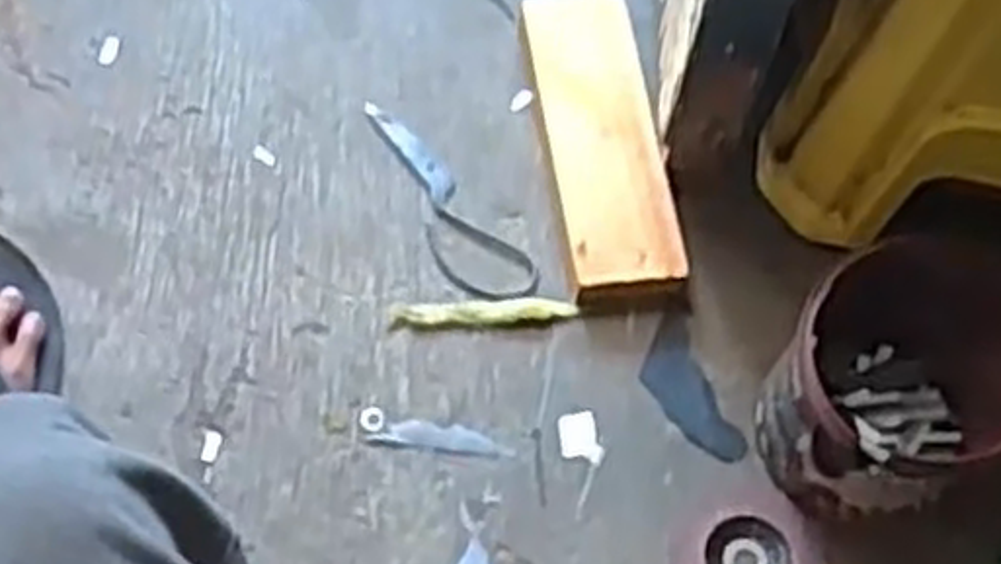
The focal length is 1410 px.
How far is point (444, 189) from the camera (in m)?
1.01
